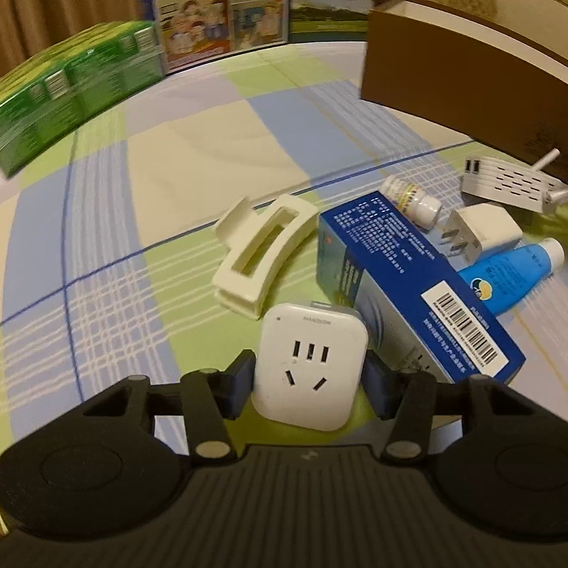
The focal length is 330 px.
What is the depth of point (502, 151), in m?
0.312
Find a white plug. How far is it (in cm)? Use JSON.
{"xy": [486, 230], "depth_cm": 20.9}
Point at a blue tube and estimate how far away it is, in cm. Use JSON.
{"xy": [510, 273], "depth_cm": 20.0}
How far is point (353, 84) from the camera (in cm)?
36.8
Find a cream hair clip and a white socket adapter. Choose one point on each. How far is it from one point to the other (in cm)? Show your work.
Cream hair clip: at (258, 254), depth ≈ 20.3 cm
White socket adapter: at (311, 363), depth ≈ 12.9 cm
Difference in the image plane ≈ 5.9 cm
Depth difference = 20.3 − 12.9 = 7.4 cm
Straight-line distance = √(difference in the image plane² + depth difference²) = √(5.9² + 7.4²) = 9.5 cm
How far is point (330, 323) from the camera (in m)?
0.132
